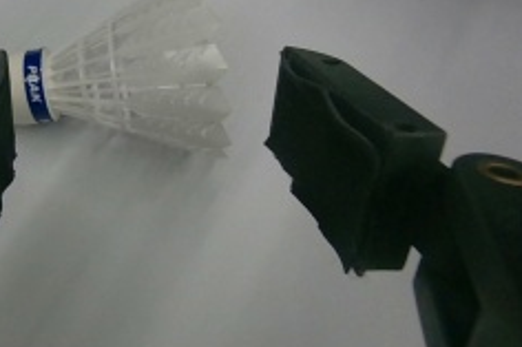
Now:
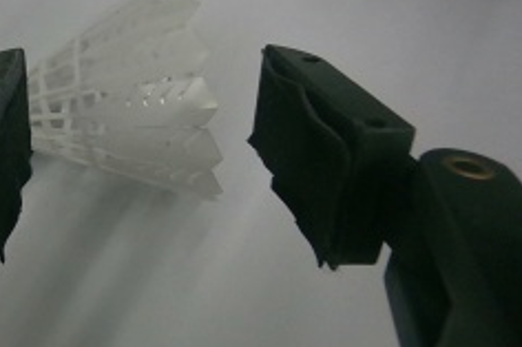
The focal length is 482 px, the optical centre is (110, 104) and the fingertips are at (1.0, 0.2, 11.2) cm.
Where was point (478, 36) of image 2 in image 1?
[459, 34]
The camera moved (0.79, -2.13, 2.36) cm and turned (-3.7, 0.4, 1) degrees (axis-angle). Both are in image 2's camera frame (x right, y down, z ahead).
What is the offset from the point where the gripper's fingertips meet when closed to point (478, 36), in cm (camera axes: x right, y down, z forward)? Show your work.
Same point in image 1: (459, 34)
Lens distortion: small
Without the rotation = (459, 34) rotated by (3.7, -0.4, -1) degrees = (456, -4)
Shift in y = -4 - 36 = -40 px
Pixels from centre = -4 - 104 = -108 px
Depth = (focal length · move down - pixels from centre · move ahead) / shift = (482 · (-2.13) - (-108) · 2.36) / (-40) = (-1026.66 - (-254.88)) / (-40) = -771.78 / (-40) = 19.3 cm
Right of the camera ≈ 14.9 cm
Down from the camera ≈ -2.8 cm
Offset = (right, down, depth) - fingertips = (14.9, -2.8, 19.3) - (1.0, 0.2, 11.2) = (13.9, -3.0, 8.1) cm
Between the fingers? no
